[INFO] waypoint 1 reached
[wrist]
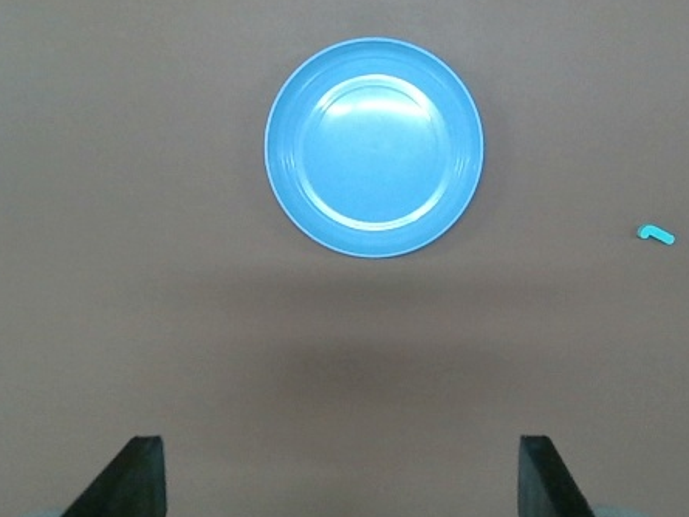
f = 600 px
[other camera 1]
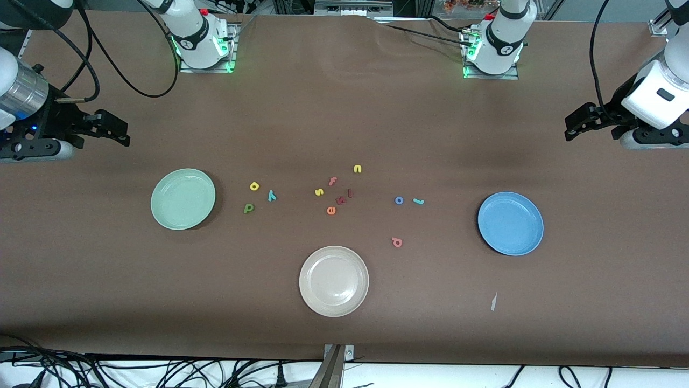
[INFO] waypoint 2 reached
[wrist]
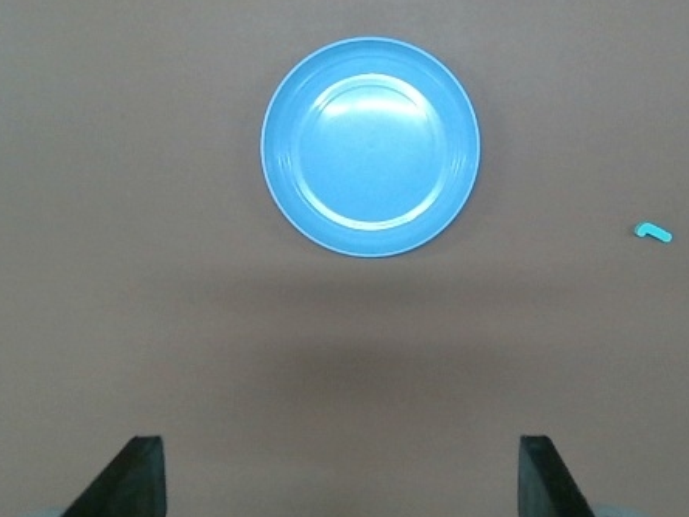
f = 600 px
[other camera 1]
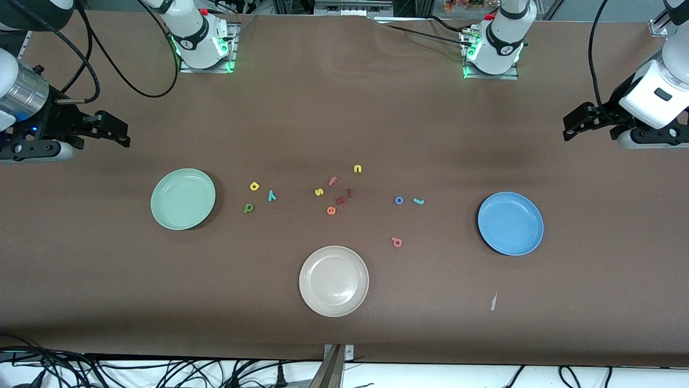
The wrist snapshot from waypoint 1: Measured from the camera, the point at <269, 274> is fifty-nine centimetres away.
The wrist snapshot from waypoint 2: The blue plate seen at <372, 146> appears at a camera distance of fifty-five centimetres.
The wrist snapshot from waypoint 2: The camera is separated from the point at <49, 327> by sixty-one centimetres.
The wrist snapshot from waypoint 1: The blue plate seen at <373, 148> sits fifty-five centimetres from the camera.
